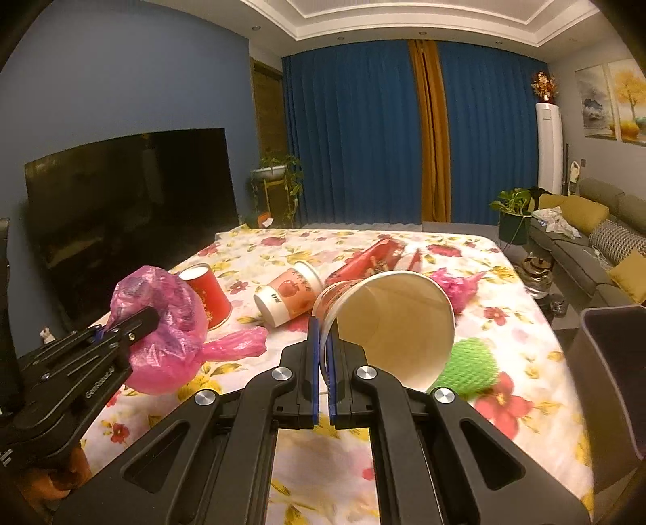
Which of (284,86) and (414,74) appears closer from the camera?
(414,74)

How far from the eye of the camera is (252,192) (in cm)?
217.9

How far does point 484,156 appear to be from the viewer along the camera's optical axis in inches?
89.57

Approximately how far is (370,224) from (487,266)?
106.85 inches

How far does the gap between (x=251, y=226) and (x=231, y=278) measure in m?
1.468

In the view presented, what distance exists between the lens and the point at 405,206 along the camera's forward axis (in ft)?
9.427

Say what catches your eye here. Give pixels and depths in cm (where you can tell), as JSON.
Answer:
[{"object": "orange-and-white paper cup", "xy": [396, 323], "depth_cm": 15.3}, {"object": "green foam net", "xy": [468, 364]}, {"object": "potted plant", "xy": [512, 217], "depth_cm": 90.4}, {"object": "tipped apple-print cup", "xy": [289, 298], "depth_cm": 31.0}]

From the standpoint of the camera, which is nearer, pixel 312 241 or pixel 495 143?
pixel 312 241

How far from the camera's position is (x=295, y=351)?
0.098 m

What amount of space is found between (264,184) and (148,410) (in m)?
2.053

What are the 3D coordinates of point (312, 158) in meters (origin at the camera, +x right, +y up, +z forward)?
(-0.117, 1.342, 2.958)

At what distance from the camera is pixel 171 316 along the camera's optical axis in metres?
0.165

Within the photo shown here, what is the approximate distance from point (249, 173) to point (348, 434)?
7.509 ft

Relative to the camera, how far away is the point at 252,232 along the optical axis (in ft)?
2.446

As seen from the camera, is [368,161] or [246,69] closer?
[246,69]

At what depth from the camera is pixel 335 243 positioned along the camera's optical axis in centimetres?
59.7

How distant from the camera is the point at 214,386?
0.235m

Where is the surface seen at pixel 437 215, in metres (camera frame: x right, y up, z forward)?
(1.414, 0.603, 2.774)
